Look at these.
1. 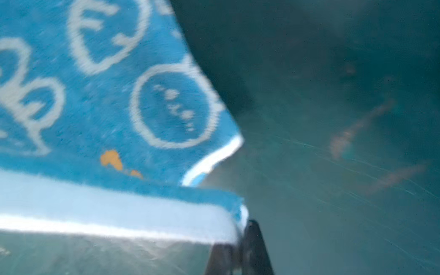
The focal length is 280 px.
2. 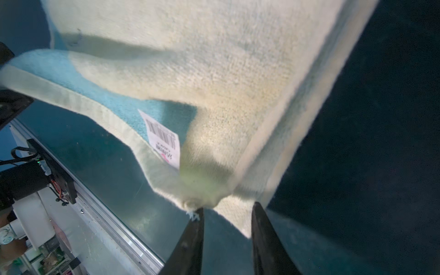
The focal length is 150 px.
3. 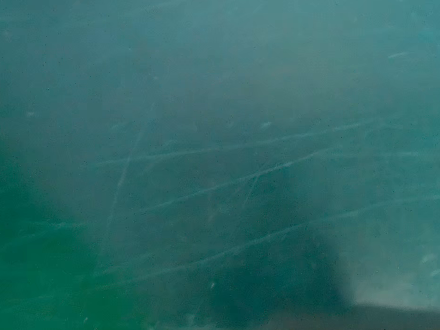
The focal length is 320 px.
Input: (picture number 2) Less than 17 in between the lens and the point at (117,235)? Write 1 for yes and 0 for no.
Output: 1
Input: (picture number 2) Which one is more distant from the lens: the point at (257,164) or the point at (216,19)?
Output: point at (257,164)
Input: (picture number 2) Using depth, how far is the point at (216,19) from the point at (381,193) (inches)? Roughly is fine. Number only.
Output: 4
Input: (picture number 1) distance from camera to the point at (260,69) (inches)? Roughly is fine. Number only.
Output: 8
